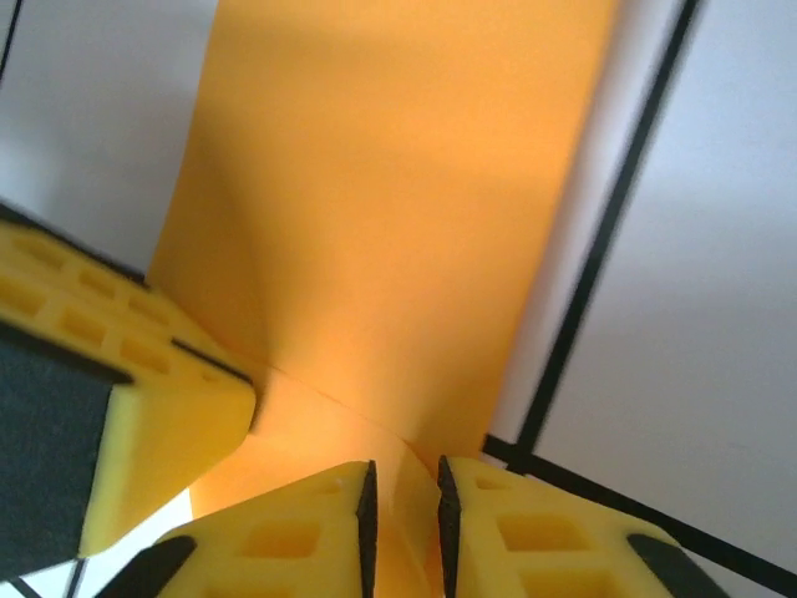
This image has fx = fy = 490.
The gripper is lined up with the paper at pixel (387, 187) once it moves 0.4 centimetres to the left and 4.7 centimetres up.
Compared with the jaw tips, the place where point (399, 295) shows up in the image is higher.
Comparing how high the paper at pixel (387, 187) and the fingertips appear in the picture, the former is higher.
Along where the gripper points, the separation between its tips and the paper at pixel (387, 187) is 3.9 centimetres.
